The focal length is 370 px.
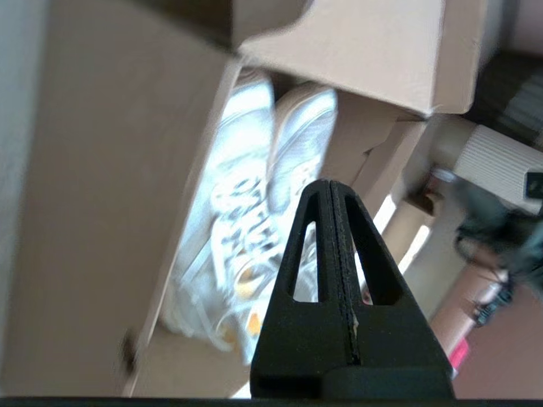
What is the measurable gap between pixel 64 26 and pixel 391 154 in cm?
28.0

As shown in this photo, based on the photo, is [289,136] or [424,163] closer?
[289,136]

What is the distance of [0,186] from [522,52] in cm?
124.8

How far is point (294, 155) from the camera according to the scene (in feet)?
1.01

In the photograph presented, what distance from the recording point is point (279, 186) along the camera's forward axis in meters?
0.31

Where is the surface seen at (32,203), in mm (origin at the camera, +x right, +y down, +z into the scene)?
(-131, 0, 211)

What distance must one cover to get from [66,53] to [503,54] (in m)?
1.17

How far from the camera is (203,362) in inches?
13.78

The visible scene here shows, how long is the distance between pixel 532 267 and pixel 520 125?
0.76 m

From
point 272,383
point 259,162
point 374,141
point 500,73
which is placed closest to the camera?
point 272,383

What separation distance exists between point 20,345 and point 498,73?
1.20 meters

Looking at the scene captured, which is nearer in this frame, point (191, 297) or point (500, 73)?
point (191, 297)

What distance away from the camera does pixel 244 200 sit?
0.28 m

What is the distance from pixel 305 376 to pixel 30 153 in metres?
0.20

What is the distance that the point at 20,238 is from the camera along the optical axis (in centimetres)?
22.6

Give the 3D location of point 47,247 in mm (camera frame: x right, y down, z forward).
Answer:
(-122, 24, 209)

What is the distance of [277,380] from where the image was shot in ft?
0.22

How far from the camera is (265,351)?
0.233 ft

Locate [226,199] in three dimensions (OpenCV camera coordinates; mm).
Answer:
(-32, -3, 271)

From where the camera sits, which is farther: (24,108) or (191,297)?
(191,297)

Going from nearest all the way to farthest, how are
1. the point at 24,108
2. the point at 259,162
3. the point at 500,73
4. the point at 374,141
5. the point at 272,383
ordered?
the point at 272,383 < the point at 24,108 < the point at 259,162 < the point at 374,141 < the point at 500,73

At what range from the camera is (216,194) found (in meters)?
0.27

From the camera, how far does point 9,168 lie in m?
0.21
